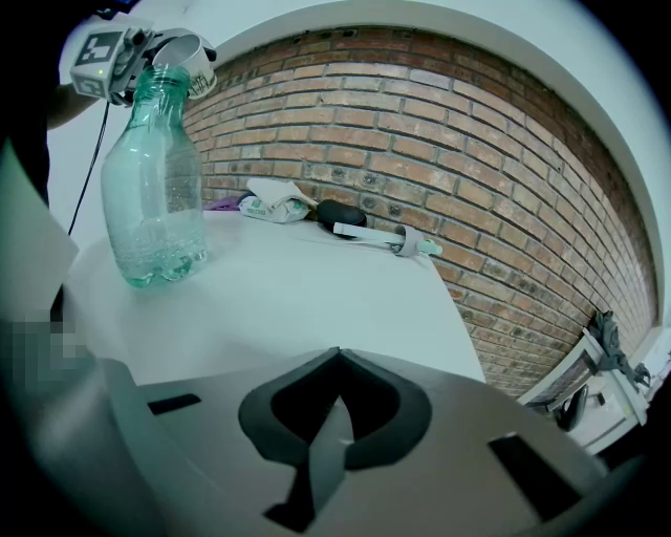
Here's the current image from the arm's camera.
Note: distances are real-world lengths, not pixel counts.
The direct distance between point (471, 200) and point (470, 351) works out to 16.0 inches.
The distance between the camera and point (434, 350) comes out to 5.3 inches.
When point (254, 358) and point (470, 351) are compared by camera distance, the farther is point (470, 351).
